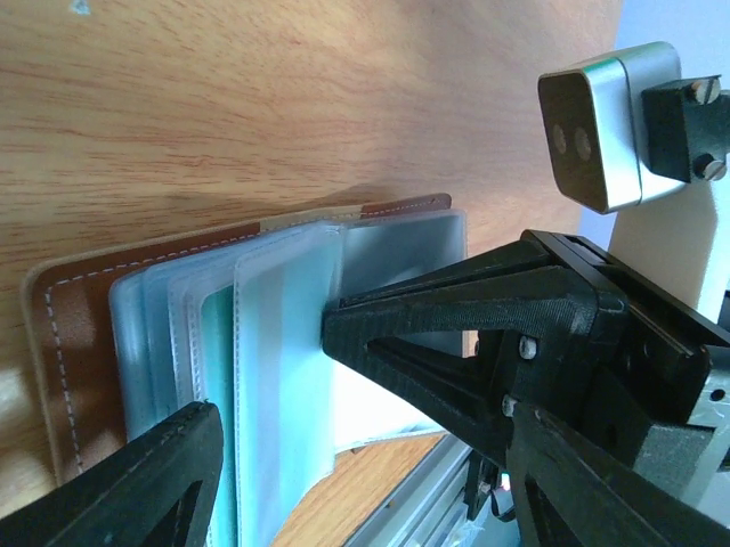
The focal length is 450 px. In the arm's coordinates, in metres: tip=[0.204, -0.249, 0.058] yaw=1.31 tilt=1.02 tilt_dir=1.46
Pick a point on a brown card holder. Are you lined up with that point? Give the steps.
Brown card holder: pixel (66, 290)
Where the gripper would land if lowered vertically: (248, 379)
Offset right in the image ≈ -0.031 m
Offset up in the image ≈ 0.031 m
Image right, in the arm's axes = (cos(yaw), sin(yaw)) = (cos(1.31), sin(1.31)) = (0.258, 0.966)
Image up, in the arm's axes = (-sin(yaw), cos(yaw)) = (-0.966, 0.258)
Move = offset right × image right + offset up × image up = -0.031 × (0.258, 0.966) + 0.031 × (-0.966, 0.258) = (-0.038, -0.022) m
New position = tip + move = (0.204, -0.249) + (-0.038, -0.022) = (0.166, -0.271) m
Distance to move = √((-0.038)² + (-0.022)²) = 0.044 m
Lined up (within 0.02 m)? 0.044 ≥ 0.02, so no
